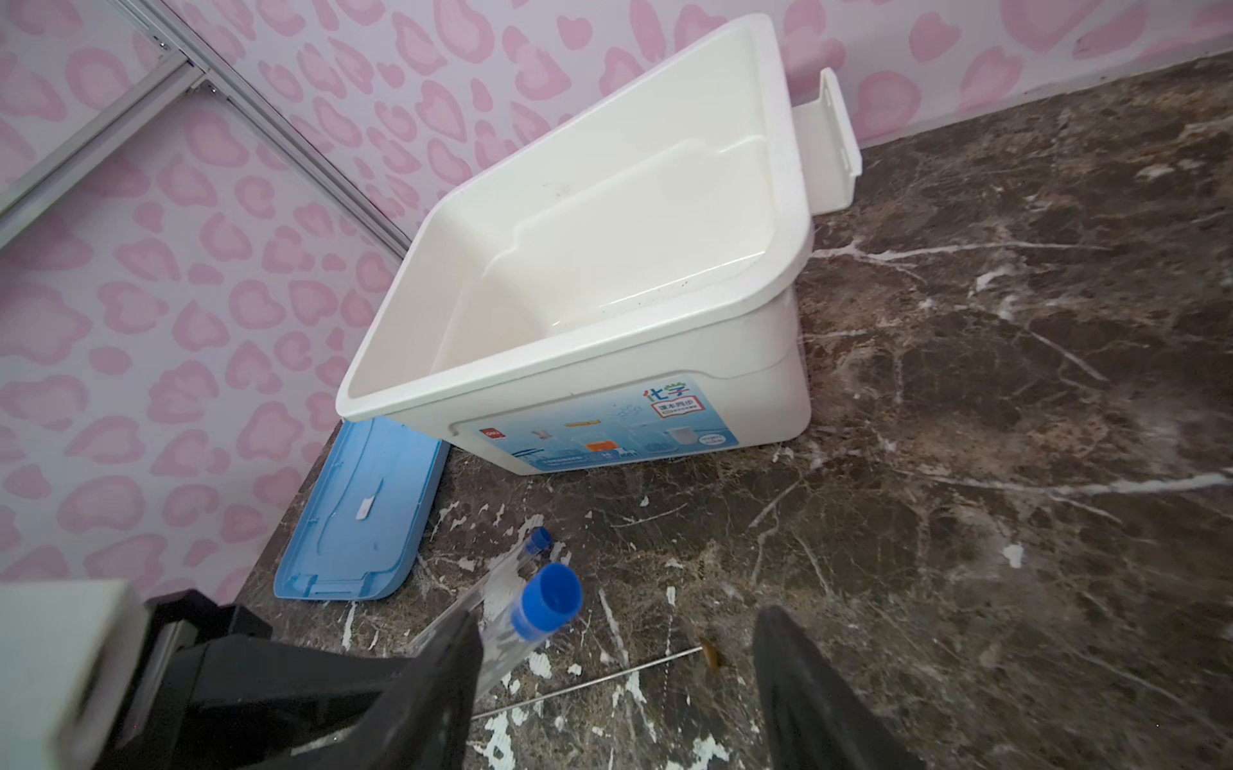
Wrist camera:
**Question:** Suppose you set the white storage box at (636,239) and the blue cap at (550,602) one over the other. Which one could be fully concealed beneath the other, the white storage box at (636,239) or the blue cap at (550,602)?
**Answer:** the blue cap

**Question:** If a list named the blue cap at (550,602) as the compact one and the white storage box at (636,239) as the bulky one, would the list contain an error?
**Answer:** no

